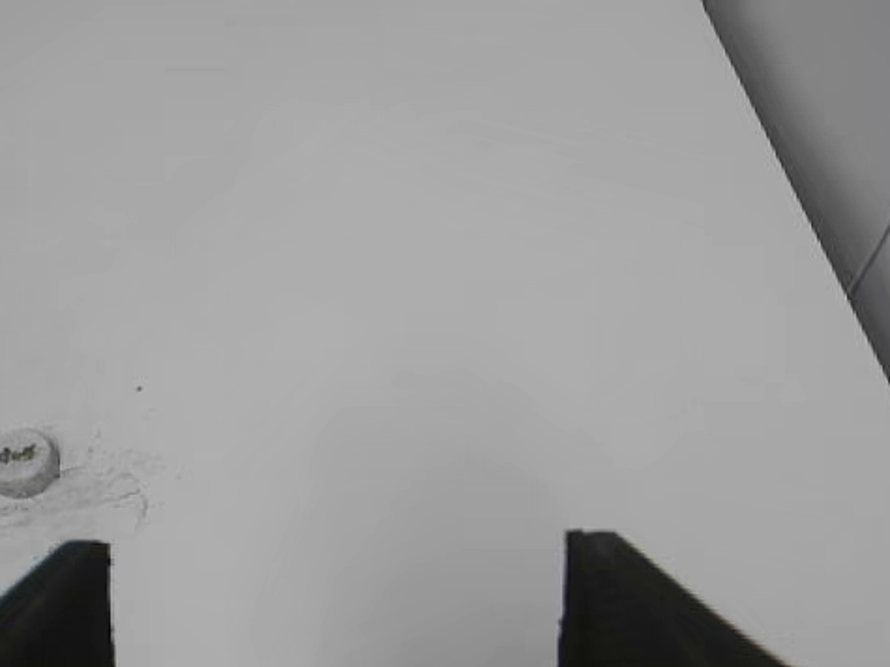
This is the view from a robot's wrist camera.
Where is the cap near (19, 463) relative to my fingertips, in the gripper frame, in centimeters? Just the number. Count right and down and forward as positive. [-13.3, 10.9, 25.4]
